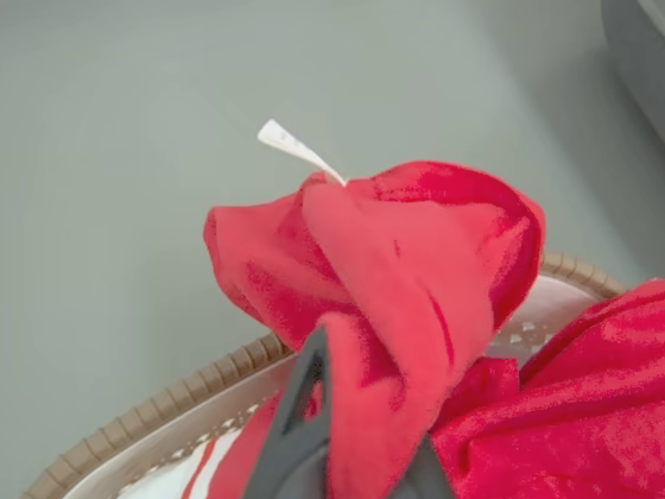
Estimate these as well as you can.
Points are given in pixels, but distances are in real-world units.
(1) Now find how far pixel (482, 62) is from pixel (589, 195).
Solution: I'd say 143 mm.
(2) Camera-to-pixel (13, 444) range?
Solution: I'd estimate 324 mm.
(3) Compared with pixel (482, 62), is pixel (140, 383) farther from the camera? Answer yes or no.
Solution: no
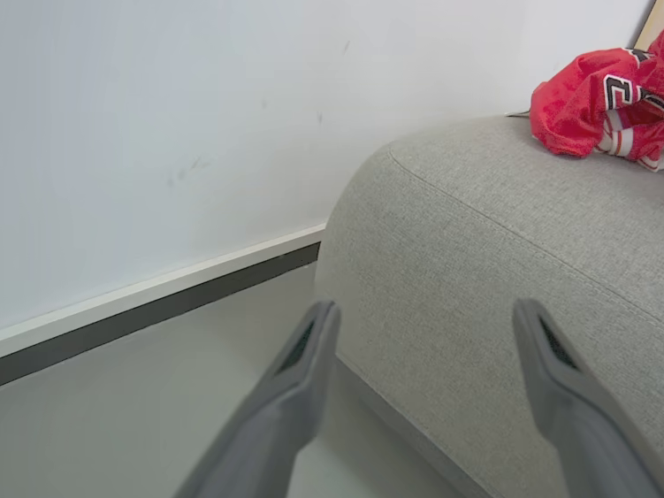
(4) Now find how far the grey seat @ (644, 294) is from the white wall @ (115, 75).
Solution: I'd say 488 mm.
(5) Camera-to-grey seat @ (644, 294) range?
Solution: I'd estimate 260 mm.
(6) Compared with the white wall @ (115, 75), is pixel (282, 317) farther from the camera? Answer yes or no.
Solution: yes
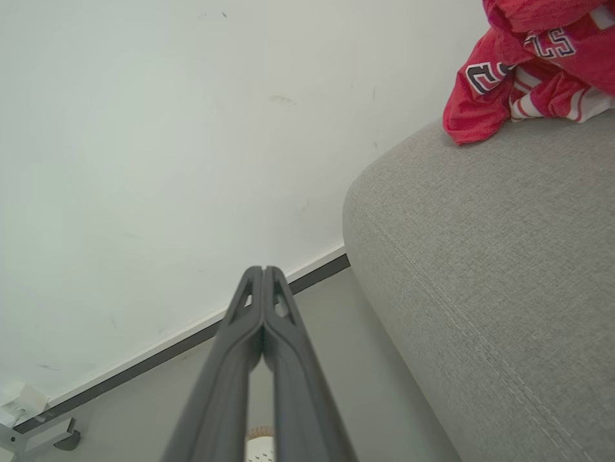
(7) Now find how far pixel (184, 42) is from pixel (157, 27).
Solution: I'd say 48 mm.
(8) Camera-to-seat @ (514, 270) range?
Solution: I'd estimate 231 mm.
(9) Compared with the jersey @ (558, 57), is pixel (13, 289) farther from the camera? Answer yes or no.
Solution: yes
